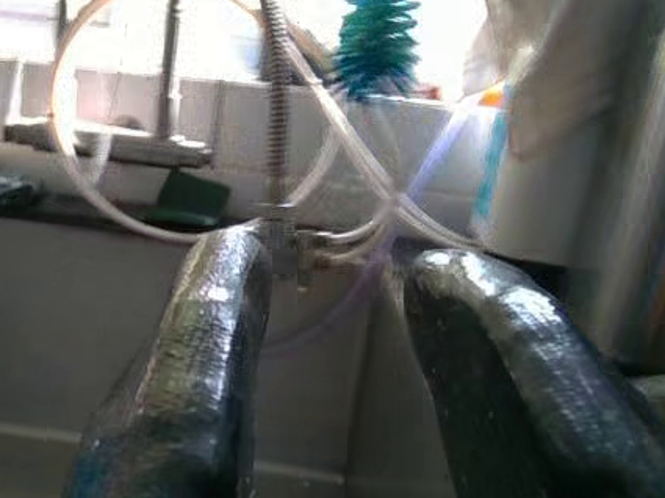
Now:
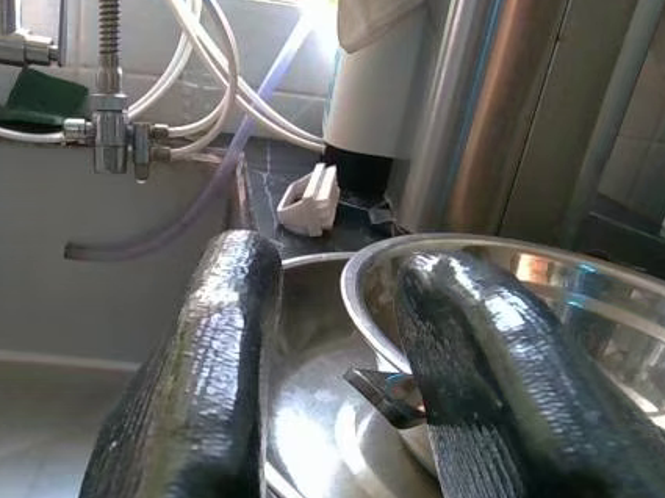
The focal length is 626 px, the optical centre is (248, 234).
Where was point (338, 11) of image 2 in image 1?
[510, 121]
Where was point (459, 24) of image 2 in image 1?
[658, 139]
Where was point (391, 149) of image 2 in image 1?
[563, 257]
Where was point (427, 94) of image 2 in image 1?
[619, 209]
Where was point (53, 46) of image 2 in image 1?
[206, 150]
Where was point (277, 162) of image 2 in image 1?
hidden
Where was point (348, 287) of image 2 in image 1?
hidden
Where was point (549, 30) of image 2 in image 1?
out of view
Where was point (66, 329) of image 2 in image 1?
hidden
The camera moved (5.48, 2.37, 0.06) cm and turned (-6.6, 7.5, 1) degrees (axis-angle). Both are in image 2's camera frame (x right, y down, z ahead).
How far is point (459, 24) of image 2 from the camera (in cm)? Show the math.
Match in image 1: (658, 139)
Lens distortion: small
With the camera's turn undone = (658, 139) rotated by (6.6, -7.5, -1) degrees = (555, 67)
Shift in x = 555 - 459 = 96 px
Pixels from centre = 555 - 248 = 307 px
Depth = (focal length · move right - pixels from centre · move ahead) / shift = (626 · 5.48 - 307 · 0.06) / 96 = (3430.48 - 18.42) / 96 = 3412.06 / 96 = 35.5 cm
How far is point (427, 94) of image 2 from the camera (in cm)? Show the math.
Match in image 1: (619, 209)
Lens distortion: small
With the camera's turn undone = (619, 209) rotated by (6.6, -7.5, -1) degrees = (518, 135)
Shift in x = 518 - 427 = 91 px
Pixels from centre = 518 - 248 = 270 px
Depth = (focal length · move right - pixels from centre · move ahead) / shift = (626 · 5.48 - 270 · 0.06) / 91 = (3430.48 - 16.2) / 91 = 3414.28 / 91 = 37.5 cm
